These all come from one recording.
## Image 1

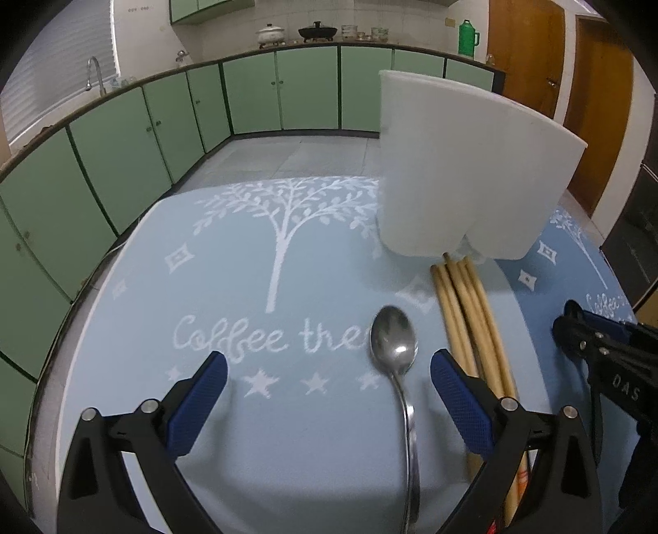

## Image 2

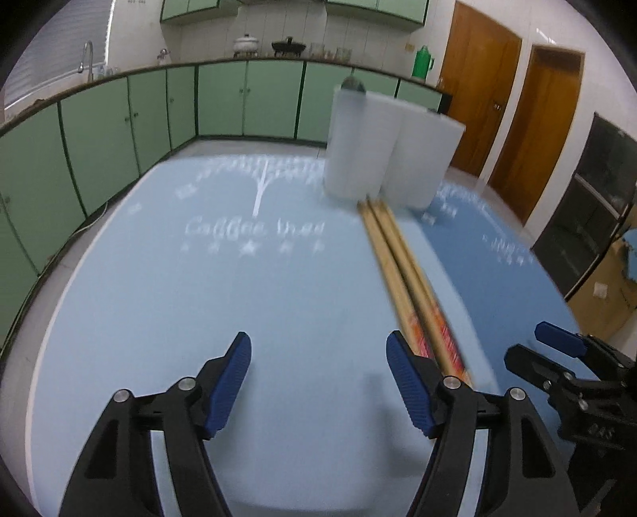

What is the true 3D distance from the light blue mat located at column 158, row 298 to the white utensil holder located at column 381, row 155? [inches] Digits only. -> 10
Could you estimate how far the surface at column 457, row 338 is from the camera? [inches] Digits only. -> 6
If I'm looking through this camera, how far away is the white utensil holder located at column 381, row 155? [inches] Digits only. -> 9
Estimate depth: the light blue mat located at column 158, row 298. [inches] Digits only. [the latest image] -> 6
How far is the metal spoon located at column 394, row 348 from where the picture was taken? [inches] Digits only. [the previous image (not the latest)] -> 5
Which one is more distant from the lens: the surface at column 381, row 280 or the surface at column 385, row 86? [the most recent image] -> surface at column 385, row 86
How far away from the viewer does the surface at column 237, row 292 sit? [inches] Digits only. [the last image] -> 6
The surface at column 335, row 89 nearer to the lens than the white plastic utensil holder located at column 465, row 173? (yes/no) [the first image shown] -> No
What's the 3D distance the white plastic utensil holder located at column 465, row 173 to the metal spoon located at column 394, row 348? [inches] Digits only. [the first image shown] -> 4
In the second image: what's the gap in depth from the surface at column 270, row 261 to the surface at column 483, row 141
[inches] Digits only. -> 72
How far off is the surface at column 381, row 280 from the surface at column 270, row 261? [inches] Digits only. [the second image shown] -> 3
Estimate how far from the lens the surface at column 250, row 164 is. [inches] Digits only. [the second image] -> 12
